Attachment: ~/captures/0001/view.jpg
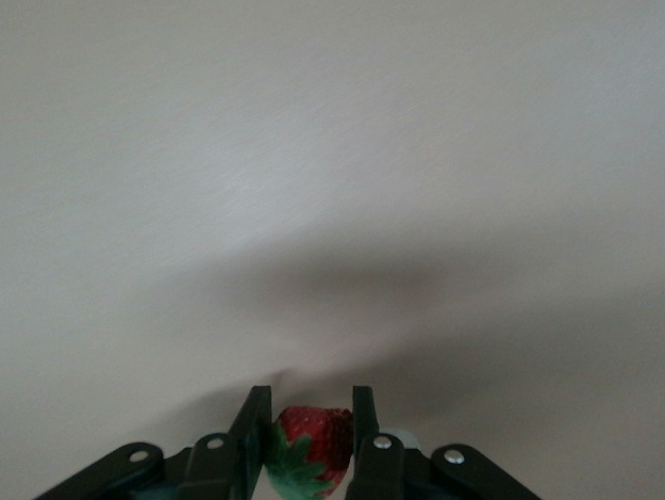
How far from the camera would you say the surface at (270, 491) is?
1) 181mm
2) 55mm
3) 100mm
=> 1)
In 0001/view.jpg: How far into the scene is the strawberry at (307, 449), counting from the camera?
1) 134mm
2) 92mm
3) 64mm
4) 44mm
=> 1)
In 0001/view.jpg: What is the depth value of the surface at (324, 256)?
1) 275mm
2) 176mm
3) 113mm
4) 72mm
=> 2)
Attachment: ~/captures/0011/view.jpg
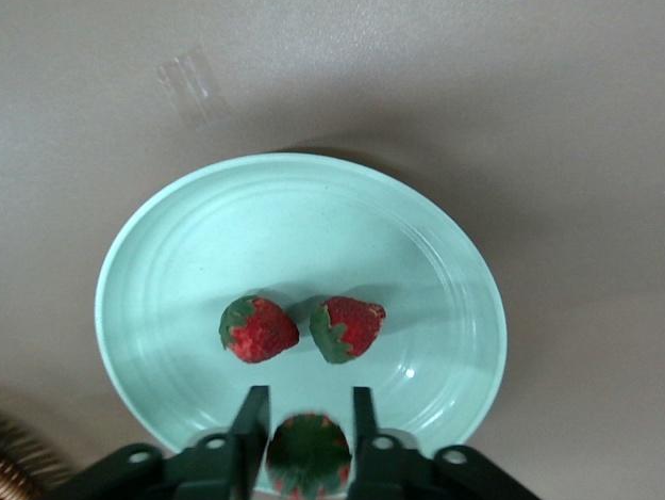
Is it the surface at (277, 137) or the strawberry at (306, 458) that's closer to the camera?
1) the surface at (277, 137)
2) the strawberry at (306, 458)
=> 2)
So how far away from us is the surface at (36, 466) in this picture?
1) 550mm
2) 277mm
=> 2)
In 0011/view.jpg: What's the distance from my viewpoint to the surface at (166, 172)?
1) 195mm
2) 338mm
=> 1)
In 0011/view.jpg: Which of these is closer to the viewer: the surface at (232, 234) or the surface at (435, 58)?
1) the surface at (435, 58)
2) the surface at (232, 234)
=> 1)
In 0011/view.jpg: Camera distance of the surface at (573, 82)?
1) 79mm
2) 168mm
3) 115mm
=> 2)
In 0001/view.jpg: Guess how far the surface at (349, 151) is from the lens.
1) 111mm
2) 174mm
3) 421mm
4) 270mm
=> 2)
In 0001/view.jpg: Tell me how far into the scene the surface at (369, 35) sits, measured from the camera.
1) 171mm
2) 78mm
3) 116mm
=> 1)
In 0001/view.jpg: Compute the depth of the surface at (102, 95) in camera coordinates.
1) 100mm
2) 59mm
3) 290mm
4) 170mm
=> 4)
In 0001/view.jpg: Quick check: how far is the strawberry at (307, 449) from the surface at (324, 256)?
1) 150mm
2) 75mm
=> 2)
